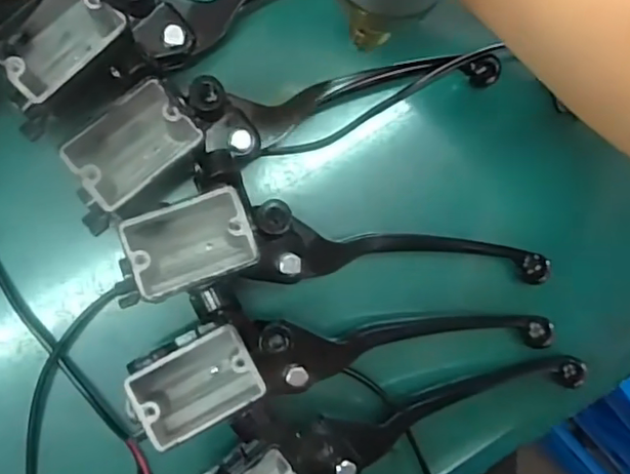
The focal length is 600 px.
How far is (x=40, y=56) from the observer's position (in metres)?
0.266

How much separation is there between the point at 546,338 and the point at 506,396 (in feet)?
0.143

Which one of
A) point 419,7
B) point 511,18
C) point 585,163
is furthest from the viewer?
point 585,163

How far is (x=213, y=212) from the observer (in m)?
0.282

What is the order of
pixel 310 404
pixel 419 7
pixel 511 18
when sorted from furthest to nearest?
1. pixel 310 404
2. pixel 511 18
3. pixel 419 7

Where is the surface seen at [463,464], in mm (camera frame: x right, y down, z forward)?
(82, 126, 336)

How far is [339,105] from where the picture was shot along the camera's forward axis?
0.324 m

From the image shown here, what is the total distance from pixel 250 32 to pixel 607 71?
0.634 ft

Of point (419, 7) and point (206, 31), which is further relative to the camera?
point (206, 31)

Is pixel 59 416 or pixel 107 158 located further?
pixel 59 416

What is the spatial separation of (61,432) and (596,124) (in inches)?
12.14

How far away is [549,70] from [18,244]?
0.279 m

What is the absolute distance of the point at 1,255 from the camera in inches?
12.35

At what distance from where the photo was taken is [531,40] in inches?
10.64

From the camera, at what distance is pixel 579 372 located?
331mm

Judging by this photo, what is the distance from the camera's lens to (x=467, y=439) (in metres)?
0.337

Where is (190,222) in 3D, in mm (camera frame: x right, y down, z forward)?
(-58, -7, 279)

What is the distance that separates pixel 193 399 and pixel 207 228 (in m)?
0.080

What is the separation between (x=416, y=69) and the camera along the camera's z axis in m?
0.321

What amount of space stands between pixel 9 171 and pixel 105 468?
0.167m

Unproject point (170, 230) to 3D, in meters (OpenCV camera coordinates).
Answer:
(-0.066, -0.003, 0.275)

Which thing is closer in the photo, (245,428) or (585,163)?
(245,428)

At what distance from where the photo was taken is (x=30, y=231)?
32.3 cm
